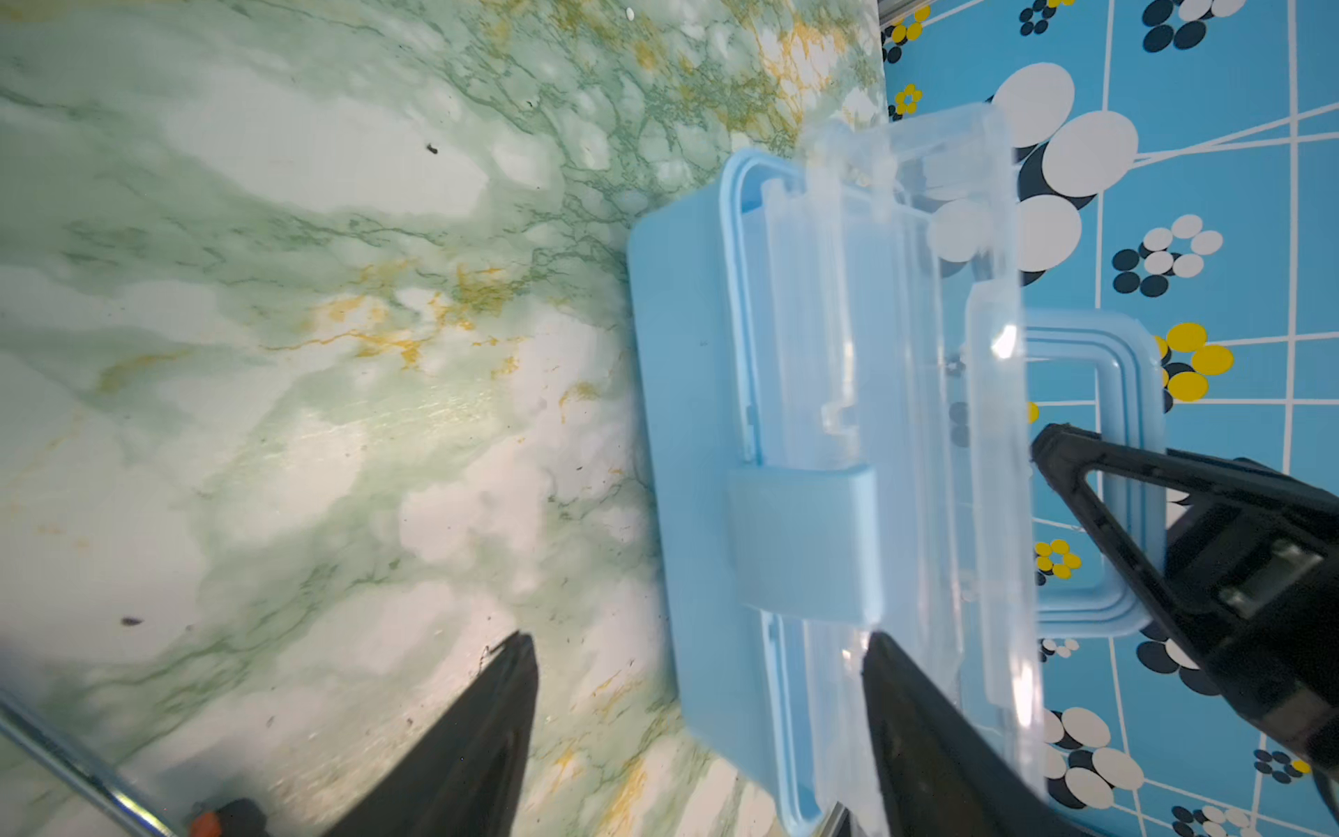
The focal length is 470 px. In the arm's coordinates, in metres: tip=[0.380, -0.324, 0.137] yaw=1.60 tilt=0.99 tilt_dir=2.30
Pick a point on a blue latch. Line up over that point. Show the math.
Blue latch: at (804, 543)
Spot straight below the gripper: (448, 564)
Gap right in the picture ≈ 0.072 m
Gap up in the picture ≈ 0.009 m
Picture right, in the arm's axes = (cos(yaw), sin(yaw)) = (cos(1.60), sin(1.60)) = (-0.029, 1.000)
Picture up, in the arm's axes = (-sin(yaw), cos(yaw)) = (-1.000, -0.029)
Move = gap right × picture right + gap up × picture up = 0.072 × (-0.029, 1.000) + 0.009 × (-1.000, -0.029) = (-0.011, 0.072) m
New position = tip + move = (0.380, -0.324) + (-0.011, 0.072) = (0.369, -0.252) m
Length of the move = √((-0.011)² + 0.072²) = 0.073 m
Lined up before the move (within 0.02 m)? 0.073 ≥ 0.02, so no
